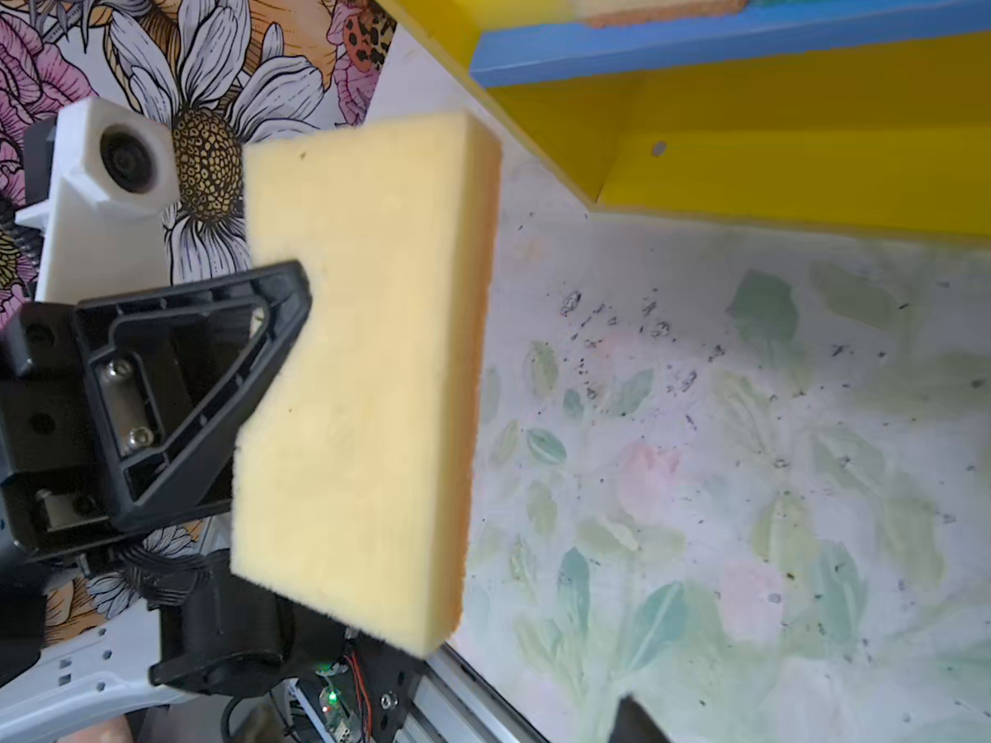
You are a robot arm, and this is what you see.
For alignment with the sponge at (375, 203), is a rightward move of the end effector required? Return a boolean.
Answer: false
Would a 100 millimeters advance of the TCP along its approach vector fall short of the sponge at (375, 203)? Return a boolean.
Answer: false
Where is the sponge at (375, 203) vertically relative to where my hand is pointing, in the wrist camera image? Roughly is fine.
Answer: up: 71 millimeters
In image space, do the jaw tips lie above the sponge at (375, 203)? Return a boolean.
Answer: false
